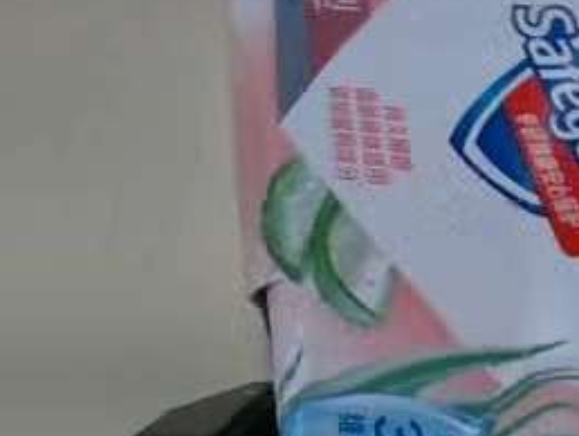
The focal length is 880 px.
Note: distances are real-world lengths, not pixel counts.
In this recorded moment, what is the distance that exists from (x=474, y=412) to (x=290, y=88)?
0.044m

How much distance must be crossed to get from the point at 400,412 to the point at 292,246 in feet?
0.071

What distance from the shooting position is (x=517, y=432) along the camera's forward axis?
0.069 meters

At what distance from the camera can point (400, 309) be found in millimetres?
80

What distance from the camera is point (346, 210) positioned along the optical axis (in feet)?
0.289

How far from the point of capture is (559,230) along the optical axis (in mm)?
81

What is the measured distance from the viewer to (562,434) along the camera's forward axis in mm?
67

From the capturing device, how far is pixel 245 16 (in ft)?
0.350

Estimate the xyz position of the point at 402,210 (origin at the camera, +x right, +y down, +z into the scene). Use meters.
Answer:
(0.011, -0.001, 0.087)

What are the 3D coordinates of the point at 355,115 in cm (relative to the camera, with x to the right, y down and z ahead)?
(0.7, -1.1, 9.5)

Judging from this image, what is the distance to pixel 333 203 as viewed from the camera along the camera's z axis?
89mm

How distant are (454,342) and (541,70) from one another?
0.034 metres

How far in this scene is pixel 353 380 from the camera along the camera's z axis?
7.6cm

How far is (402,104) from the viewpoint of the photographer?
0.094m

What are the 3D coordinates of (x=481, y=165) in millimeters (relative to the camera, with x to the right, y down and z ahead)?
(19, -5, 88)

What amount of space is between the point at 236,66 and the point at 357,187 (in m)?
0.023
